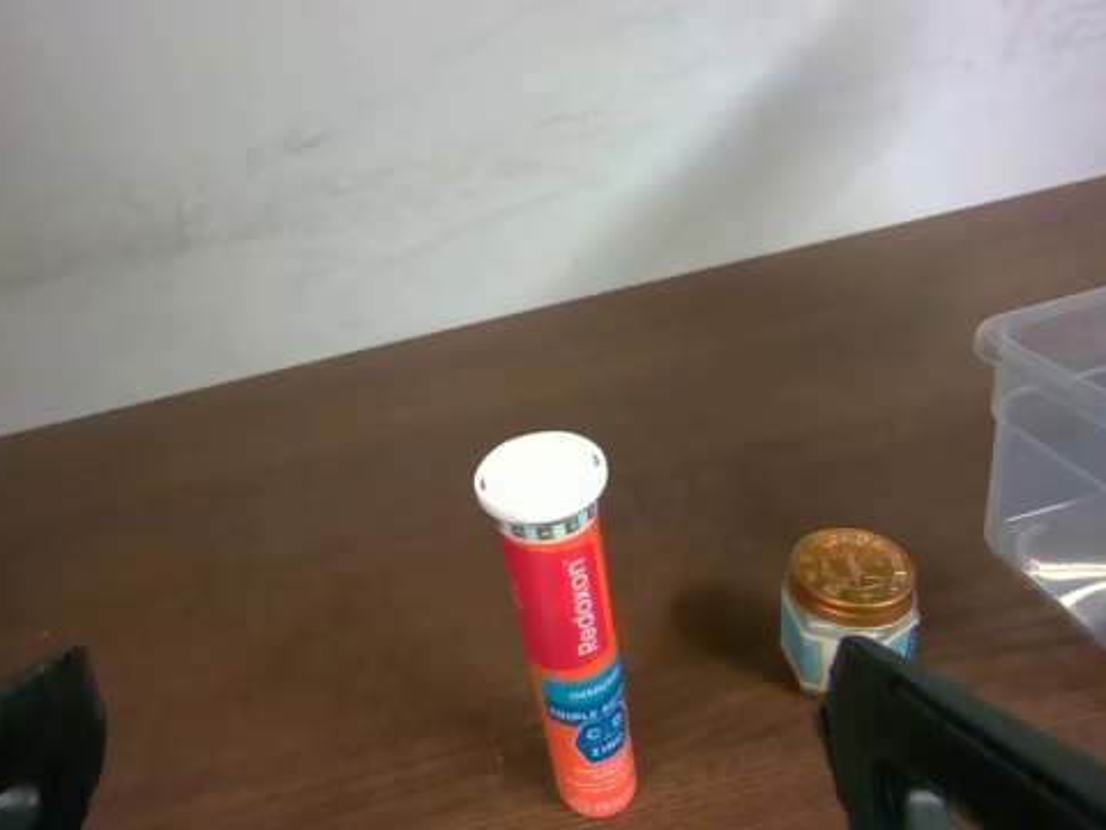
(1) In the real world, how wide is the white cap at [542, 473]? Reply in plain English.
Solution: The width across the white cap at [542, 473] works out to 3.2 cm.
